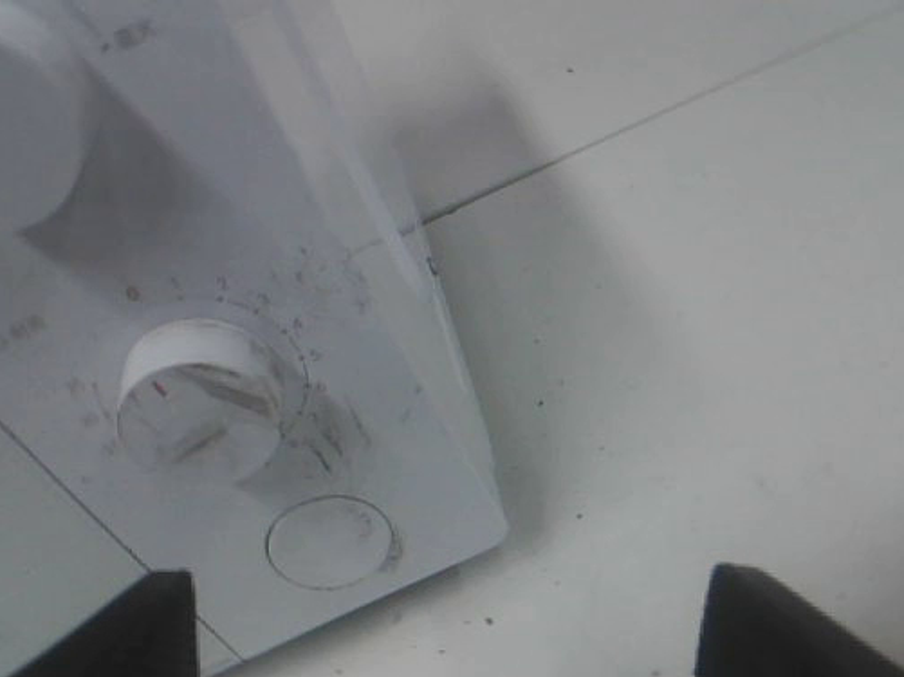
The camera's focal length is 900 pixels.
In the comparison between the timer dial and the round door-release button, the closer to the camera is the timer dial.
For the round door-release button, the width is 1.4 in.
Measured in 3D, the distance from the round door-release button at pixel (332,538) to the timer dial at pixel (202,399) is 2.7 in.
